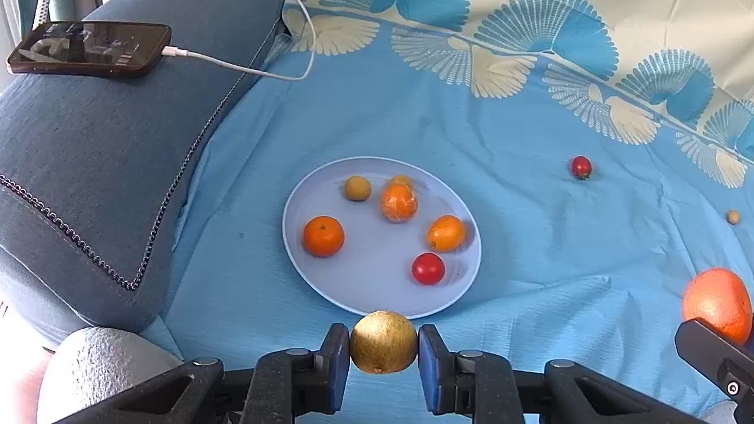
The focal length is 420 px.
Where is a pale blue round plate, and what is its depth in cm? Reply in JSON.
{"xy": [341, 290], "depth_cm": 36.8}
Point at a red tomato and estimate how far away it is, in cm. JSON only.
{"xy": [427, 269], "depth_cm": 38.0}
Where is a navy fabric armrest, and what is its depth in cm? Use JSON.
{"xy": [93, 149], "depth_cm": 25.0}
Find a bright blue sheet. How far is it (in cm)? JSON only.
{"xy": [510, 217], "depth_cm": 46.9}
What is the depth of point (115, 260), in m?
0.264
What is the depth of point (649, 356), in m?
0.378
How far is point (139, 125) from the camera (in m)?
0.291
